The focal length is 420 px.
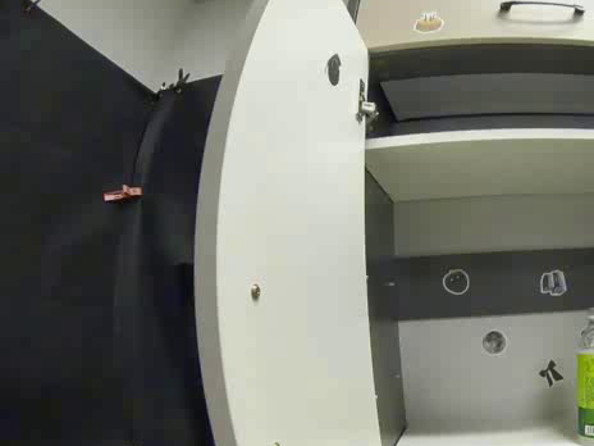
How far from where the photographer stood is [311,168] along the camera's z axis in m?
0.321

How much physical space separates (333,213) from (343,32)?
0.764 feet

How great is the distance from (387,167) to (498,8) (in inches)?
11.92

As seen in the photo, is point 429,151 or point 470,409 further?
point 470,409

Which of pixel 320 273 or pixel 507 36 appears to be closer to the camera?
pixel 320 273

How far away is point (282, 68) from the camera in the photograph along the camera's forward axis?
278mm

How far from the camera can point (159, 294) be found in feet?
3.311

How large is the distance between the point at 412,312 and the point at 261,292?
495 mm

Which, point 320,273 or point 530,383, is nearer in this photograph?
point 320,273

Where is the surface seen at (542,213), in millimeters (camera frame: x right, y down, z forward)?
(412, -33, 613)

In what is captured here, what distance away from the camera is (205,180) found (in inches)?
8.51

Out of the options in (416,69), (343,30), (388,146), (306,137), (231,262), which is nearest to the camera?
(231,262)

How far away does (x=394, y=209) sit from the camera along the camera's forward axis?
72.4 cm

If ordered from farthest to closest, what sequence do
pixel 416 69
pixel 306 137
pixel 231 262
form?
pixel 416 69 > pixel 306 137 > pixel 231 262

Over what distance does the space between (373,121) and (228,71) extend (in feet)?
0.994

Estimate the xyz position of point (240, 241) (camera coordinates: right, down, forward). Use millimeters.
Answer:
(-31, 10, 220)

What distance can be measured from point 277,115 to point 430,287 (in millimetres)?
501

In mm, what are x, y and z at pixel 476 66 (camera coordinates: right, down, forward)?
(224, -267, 512)

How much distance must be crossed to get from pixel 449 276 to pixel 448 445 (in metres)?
0.319

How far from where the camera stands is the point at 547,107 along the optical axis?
0.603m

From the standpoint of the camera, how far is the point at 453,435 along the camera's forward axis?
511 millimetres

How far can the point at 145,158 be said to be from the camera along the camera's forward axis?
3.721 ft

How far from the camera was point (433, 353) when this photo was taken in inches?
24.65
